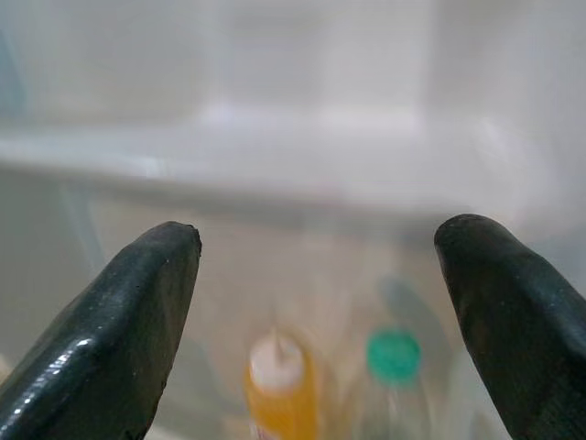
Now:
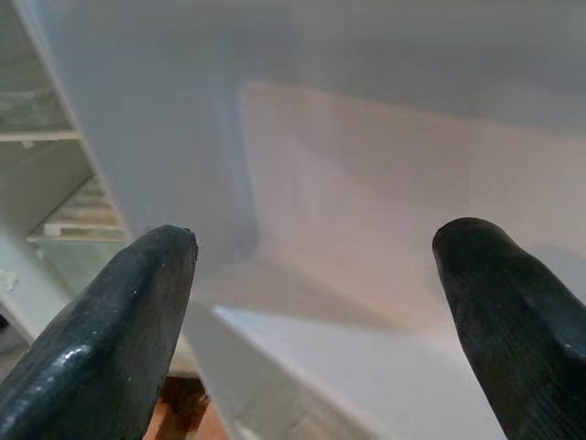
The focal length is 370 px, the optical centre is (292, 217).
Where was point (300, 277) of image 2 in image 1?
[56, 104]
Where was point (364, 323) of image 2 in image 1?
[121, 113]
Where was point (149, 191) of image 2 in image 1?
out of view
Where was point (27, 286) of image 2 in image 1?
out of view
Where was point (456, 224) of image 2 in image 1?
on the gripper
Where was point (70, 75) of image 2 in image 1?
out of view
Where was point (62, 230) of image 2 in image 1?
out of view
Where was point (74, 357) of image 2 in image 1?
on the gripper
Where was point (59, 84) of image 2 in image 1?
out of view
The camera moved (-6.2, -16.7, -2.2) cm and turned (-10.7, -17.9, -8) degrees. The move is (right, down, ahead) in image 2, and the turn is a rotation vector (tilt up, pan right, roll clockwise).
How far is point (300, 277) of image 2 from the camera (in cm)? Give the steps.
In image 1: (56, 104)
Lens distortion: small
With the camera's turn undone = (56, 104) rotated by (10.7, 17.9, 8) degrees = (204, 20)
Shift in y = 20 - 277 = -257 px
Pixels from centre = 20 - 217 = -197 px
Depth = (focal length × move down - pixels from centre × move ahead) / shift = (370 × (-16.7) - (-197) × (-2.2)) / (-257) = (-6179 - 433.4) / (-257) = -6612.4 / (-257) = 25.7 cm
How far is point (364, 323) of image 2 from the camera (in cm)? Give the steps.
In image 1: (121, 113)
Lens distortion: small
With the camera's turn undone = (121, 113) rotated by (10.7, 17.9, 8) degrees = (260, 30)
Shift in y = 30 - 323 = -293 px
Pixels from centre = 30 - 217 = -187 px
Depth = (focal length × move down - pixels from centre × move ahead) / shift = (370 × (-16.7) - (-187) × (-2.2)) / (-293) = (-6179 - 411.4) / (-293) = -6590.4 / (-293) = 22.5 cm
